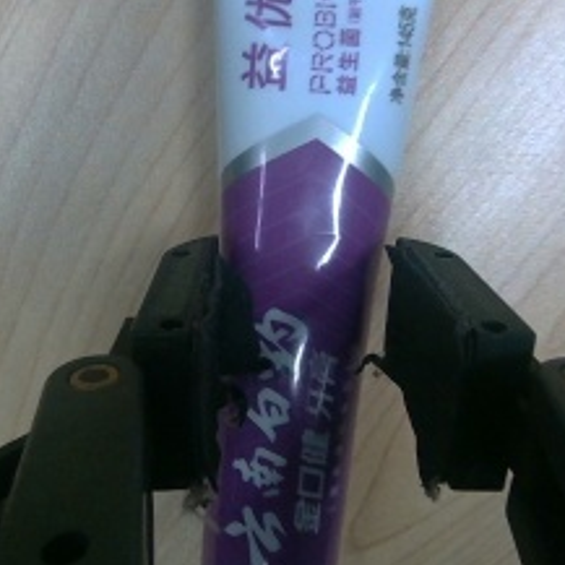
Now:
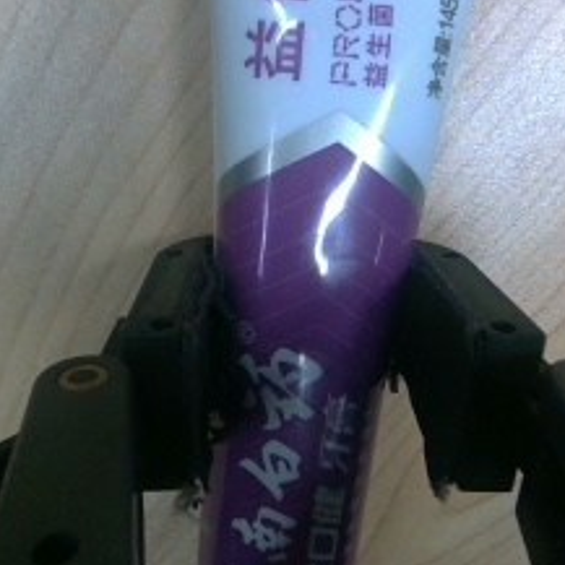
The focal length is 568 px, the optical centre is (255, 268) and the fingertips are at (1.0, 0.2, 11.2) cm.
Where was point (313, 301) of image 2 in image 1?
[300, 268]
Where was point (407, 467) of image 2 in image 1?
[393, 432]
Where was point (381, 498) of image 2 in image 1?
[371, 460]
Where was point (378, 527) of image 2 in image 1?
[370, 488]
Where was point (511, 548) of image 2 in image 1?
[497, 531]
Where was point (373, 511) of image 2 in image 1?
[365, 472]
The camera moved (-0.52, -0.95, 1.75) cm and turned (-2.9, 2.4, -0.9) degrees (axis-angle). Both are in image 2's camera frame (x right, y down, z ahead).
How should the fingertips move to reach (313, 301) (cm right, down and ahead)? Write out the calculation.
Match in image 1: (300, 268)
Lens distortion: small
Without the rotation = (300, 268) rotated by (2.9, -2.4, 0.9) degrees = (276, 240)
Disparity in y = 240 − 301 = -61 px
Pixels from centre = 240 − 268 = -28 px
Depth = (focal length × move down − pixels from centre × move ahead) / disparity = (568 × (-0.95) − (-28) × 1.75) / (-61) = (-539.6 − (-49)) / (-61) = -490.6 / (-61) = 8.0 cm
Right of the camera = (x − centre x) × depth / focal length = (313 − 255) × 8.0 / 568 = 0.8 cm
Down from the camera = (y − centre y) × depth / focal length = (301 − 268) × 8.0 / 568 = 0.5 cm
Offset = (right, down, depth) − fingertips = (0.8, 0.5, 8.0) − (1.0, 0.2, 11.2) = (-0.2, 0.3, -3.2) cm
If I closed now, would that point be between the fingertips? maybe
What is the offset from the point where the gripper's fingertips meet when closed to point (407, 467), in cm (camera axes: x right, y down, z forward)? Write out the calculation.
Match in image 1: (393, 432)
Lens distortion: small
Without the rotation = (393, 432) rotated by (2.9, -2.4, 0.9) degrees = (364, 402)
Disparity in y = 402 − 467 = -65 px
Pixels from centre = 402 − 268 = 134 px
Depth = (focal length × move down − pixels from centre × move ahead) / disparity = (568 × (-0.95) − 134 × 1.75) / (-65) = (-539.6 − 234.5) / (-65) = -774.1 / (-65) = 11.9 cm
Right of the camera = (x − centre x) × depth / focal length = (407 − 255) × 11.9 / 568 = 3.2 cm
Down from the camera = (y − centre y) × depth / focal length = (467 − 268) × 11.9 / 568 = 4.2 cm
Offset = (right, down, depth) − fingertips = (3.2, 4.2, 11.9) − (1.0, 0.2, 11.2) = (2.2, 4.0, 0.7) cm
If I closed now, would that point be between the fingertips? no
